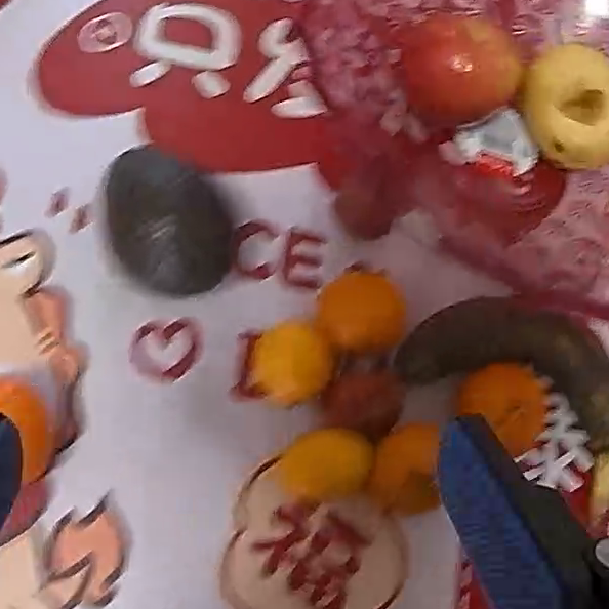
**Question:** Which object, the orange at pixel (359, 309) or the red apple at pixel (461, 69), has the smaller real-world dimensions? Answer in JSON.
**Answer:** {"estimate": "orange"}

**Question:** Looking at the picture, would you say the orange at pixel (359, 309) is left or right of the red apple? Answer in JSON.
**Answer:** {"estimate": "left"}

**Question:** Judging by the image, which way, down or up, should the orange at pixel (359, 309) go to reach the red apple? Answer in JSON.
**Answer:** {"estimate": "up"}

